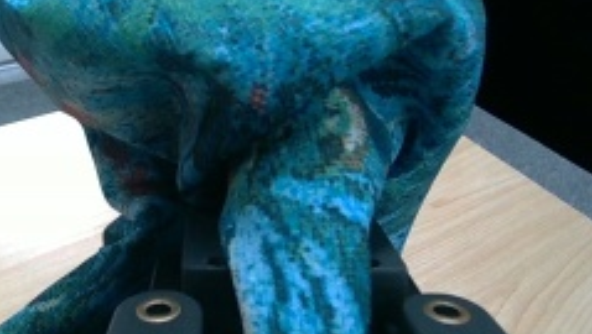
Input: Ranking the surface at <174, 312> and the surface at <511, 209> by distance from the camera, which comes out farther? Answer in JSON.
Output: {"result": "surface at <511, 209>"}
Input: Hey, which is nearer the camera, the cloth @ <296, 270> or the surface at <35, 211>? Answer in JSON.
Output: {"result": "cloth @ <296, 270>"}
Input: how far between the surface at <162, 223> and the surface at <122, 330>
Measure in centimetres. Answer in JSON.
Output: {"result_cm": 4.2}
Input: How far does the camera sit from the surface at <214, 162>, in centimetres? Answer in JSON.
Output: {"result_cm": 8.9}
Input: Any idea how far the surface at <35, 211> is from the cloth @ <296, 270>, in centimetres? Answer in JSON.
Output: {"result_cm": 37.3}
Input: Estimate, in the real 3D scene, the distance from the surface at <174, 312> to the surface at <194, 1>. Measure in centimetres. Answer in JSON.
Output: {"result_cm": 4.4}
Input: whats closer to the camera the surface at <194, 1> or the surface at <162, 223>
Answer in JSON.
Output: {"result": "surface at <194, 1>"}
Input: camera to the surface at <122, 330> distance pls
Measure in centimetres. Answer in JSON.
Output: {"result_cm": 6.7}
